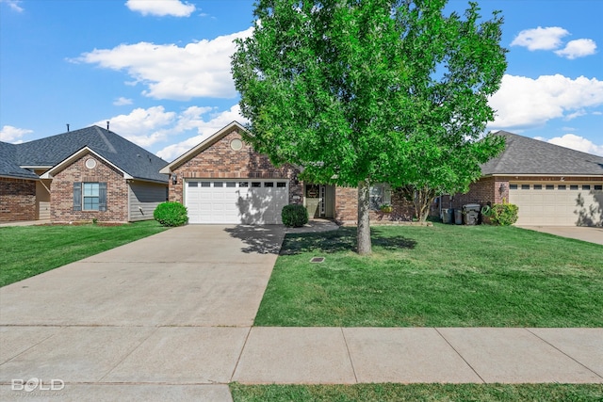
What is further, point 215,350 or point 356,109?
point 356,109

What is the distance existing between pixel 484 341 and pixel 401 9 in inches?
311

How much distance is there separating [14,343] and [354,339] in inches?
174

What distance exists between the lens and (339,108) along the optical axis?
7992 mm

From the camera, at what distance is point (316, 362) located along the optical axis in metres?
3.86

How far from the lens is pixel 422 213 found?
1778 centimetres

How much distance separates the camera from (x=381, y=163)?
771 centimetres

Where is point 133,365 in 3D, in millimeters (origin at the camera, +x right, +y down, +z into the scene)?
(-1896, 1859, 3826)

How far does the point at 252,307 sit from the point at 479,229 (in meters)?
13.8

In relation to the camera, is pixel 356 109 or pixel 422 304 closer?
pixel 422 304

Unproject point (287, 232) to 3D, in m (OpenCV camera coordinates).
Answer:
(-0.61, 1.39, 15.22)

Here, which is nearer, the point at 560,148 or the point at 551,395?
the point at 551,395

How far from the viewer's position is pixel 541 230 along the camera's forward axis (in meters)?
16.2

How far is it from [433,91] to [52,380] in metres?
9.10

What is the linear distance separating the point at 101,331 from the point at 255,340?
223 cm

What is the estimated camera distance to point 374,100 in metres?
7.51

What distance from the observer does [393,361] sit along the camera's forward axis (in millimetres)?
3893

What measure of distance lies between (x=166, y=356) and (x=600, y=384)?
185 inches

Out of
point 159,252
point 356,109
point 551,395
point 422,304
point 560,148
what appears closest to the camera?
point 551,395

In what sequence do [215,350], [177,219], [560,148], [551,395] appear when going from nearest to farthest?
[551,395] < [215,350] < [177,219] < [560,148]

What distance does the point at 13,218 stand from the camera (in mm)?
19359

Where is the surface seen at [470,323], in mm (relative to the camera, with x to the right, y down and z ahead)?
(2506, 1815, 5027)

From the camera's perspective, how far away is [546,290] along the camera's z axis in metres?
6.57
